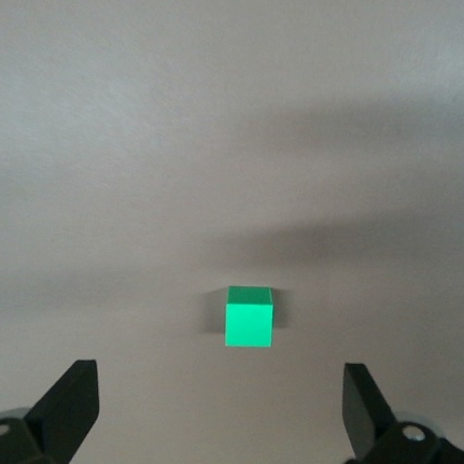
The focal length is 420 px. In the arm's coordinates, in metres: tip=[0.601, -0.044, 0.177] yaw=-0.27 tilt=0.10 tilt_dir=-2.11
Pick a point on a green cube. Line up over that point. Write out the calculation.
Green cube: pixel (250, 304)
Where the gripper would land: (240, 268)
Offset right in the picture ≈ 0.008 m
Offset up in the picture ≈ -0.018 m
Picture right, in the arm's axes = (cos(yaw), sin(yaw)) = (cos(-0.27), sin(-0.27)) = (0.964, -0.267)
Picture up, in the arm's axes = (-sin(yaw), cos(yaw)) = (0.267, 0.964)
Move = offset right · picture right + offset up · picture up = 0.008 · (0.964, -0.267) + (-0.018) · (0.267, 0.964) = (0.003, -0.019) m
New position = tip + move = (0.601, -0.044) + (0.003, -0.019) = (0.604, -0.063) m
Length of the move = √(0.003² + (-0.019)²) = 0.019 m
Lined up already (within 0.02 m)? 0.019 < 0.02, so yes
